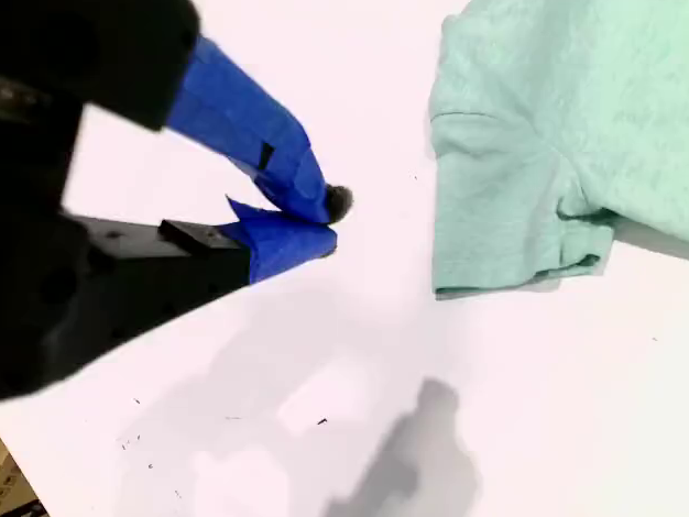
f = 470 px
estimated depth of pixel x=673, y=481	13 cm
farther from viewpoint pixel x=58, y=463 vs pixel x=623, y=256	Pixel x=58, y=463
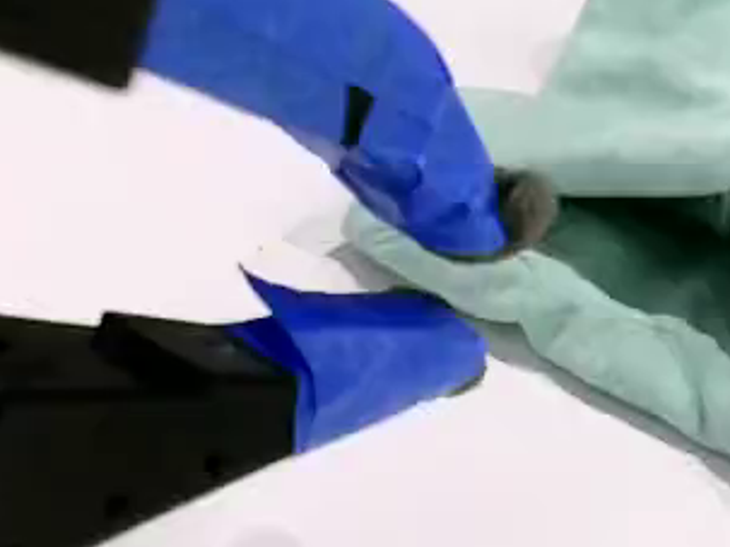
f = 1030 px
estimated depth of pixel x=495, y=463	18 cm
